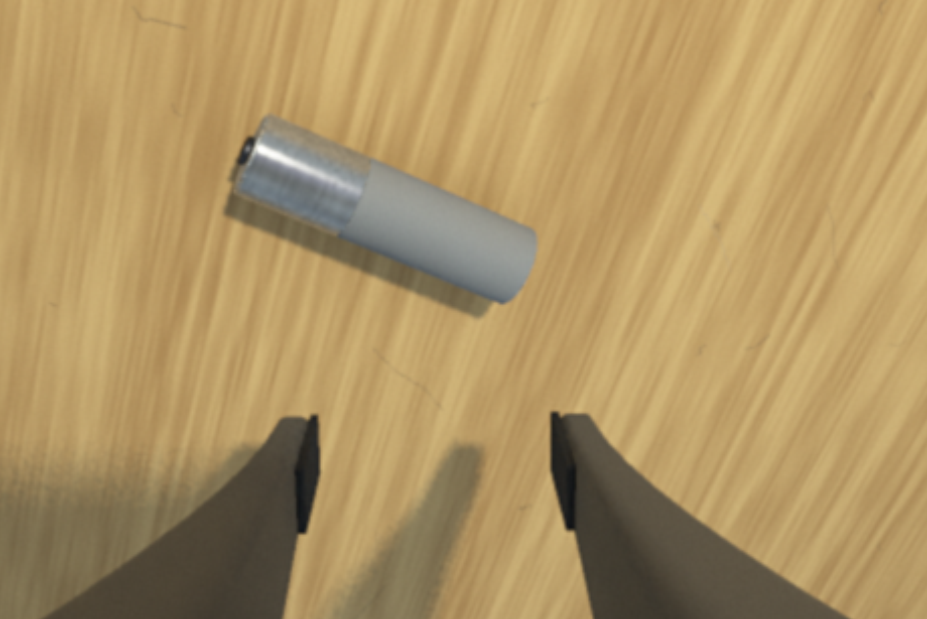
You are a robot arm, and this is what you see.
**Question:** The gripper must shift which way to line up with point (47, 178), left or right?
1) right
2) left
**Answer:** 2) left

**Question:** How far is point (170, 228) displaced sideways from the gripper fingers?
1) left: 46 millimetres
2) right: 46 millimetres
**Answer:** 1) left: 46 millimetres

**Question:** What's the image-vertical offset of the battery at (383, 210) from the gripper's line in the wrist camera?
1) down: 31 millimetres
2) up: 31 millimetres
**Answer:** 2) up: 31 millimetres

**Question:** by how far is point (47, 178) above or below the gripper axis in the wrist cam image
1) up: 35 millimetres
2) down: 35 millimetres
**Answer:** 1) up: 35 millimetres

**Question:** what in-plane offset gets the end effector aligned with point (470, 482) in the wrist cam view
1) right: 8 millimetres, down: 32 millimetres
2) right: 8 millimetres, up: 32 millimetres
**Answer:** 1) right: 8 millimetres, down: 32 millimetres

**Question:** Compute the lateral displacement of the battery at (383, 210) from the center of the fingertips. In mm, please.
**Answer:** Left: 8 millimetres.

